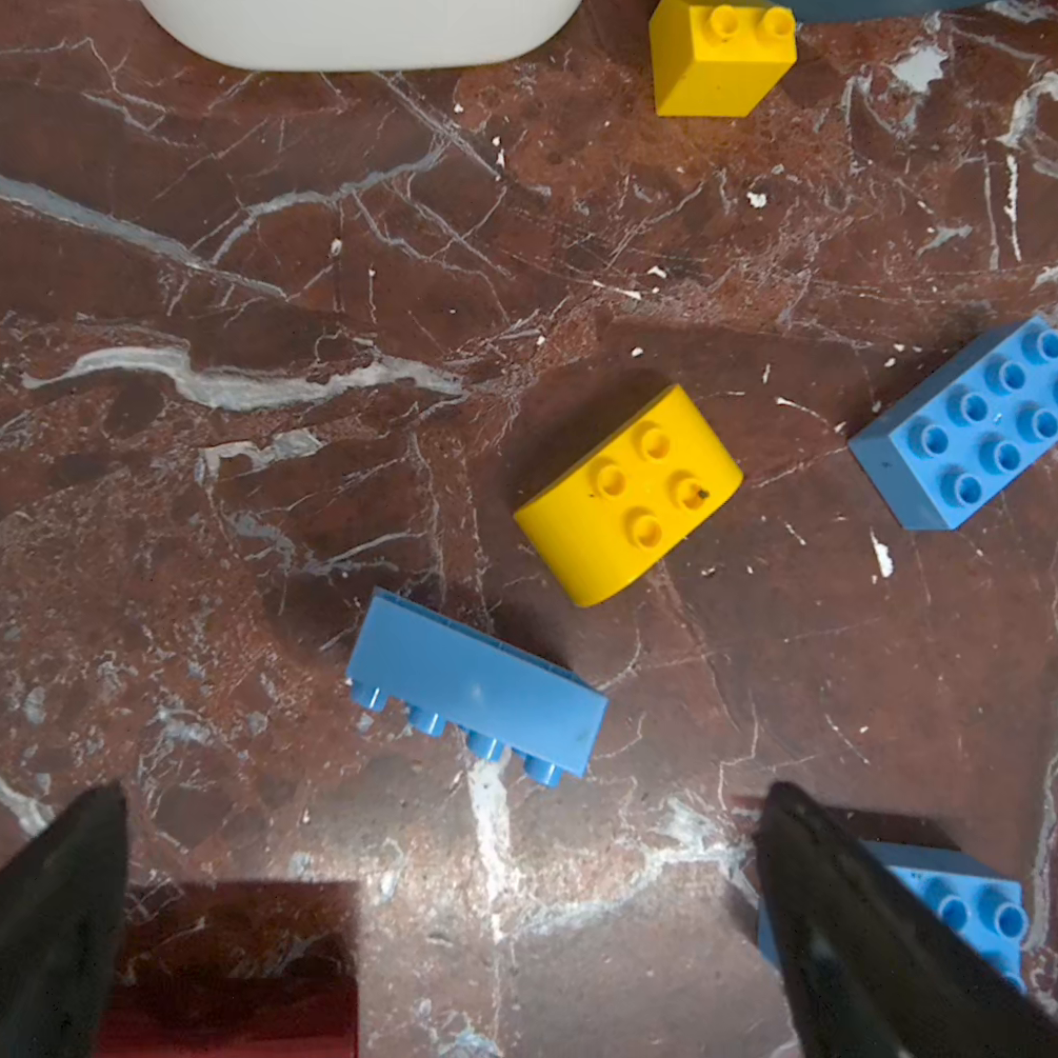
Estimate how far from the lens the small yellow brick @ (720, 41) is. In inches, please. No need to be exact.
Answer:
8 inches
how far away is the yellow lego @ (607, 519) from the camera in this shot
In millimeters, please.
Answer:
196 millimeters
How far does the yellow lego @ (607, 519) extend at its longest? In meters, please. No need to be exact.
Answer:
0.06 meters
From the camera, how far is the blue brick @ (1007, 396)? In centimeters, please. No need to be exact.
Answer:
21 centimeters
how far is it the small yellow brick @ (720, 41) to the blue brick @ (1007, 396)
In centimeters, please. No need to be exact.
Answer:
13 centimeters
